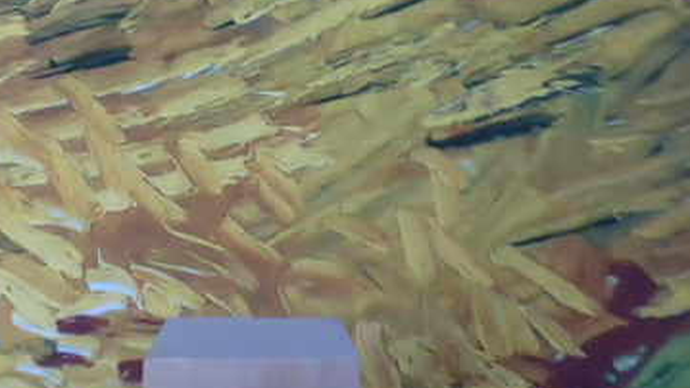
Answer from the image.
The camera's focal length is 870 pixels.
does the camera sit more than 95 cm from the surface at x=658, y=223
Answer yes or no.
no
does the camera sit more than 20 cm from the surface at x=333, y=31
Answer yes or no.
yes
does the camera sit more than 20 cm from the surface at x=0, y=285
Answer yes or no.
yes
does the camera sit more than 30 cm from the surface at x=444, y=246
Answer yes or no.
yes
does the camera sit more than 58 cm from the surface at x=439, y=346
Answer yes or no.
no
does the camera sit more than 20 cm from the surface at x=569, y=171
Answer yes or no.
yes
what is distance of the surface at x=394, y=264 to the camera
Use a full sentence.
The surface at x=394, y=264 has a depth from the camera of 42.5 cm.
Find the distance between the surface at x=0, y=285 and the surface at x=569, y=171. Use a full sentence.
Taking depth into account, the surface at x=0, y=285 and the surface at x=569, y=171 are 28.0 cm apart.
